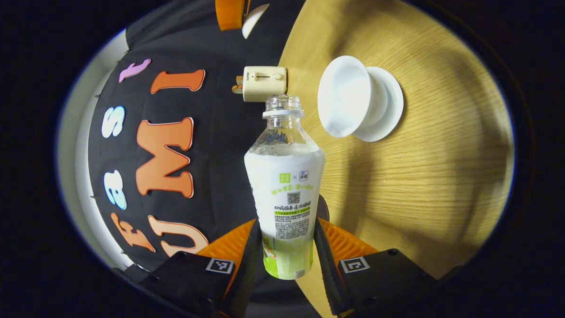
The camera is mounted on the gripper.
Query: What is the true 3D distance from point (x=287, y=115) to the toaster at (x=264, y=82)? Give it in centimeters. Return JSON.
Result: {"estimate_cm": 42.9}
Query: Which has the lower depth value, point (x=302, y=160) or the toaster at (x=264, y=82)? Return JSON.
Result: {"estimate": "point (x=302, y=160)"}
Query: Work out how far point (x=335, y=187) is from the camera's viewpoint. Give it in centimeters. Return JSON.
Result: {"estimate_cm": 20.6}
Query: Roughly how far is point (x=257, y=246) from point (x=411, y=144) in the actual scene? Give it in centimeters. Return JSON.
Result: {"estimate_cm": 15.1}
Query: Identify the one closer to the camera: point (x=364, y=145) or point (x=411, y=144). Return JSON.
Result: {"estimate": "point (x=411, y=144)"}
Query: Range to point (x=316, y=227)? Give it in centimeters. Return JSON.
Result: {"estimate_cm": 12.2}
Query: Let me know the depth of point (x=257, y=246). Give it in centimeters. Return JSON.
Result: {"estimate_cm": 10.3}
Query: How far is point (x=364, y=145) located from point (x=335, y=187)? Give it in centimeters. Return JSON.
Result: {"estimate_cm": 8.9}
